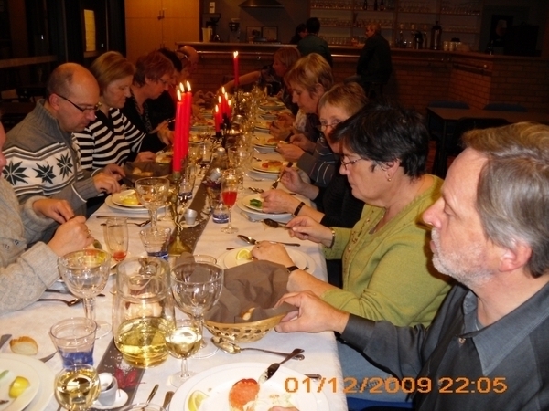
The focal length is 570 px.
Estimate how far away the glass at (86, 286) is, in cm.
118.3
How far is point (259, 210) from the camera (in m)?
1.95
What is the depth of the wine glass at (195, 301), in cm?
111.4
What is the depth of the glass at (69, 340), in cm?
107.8
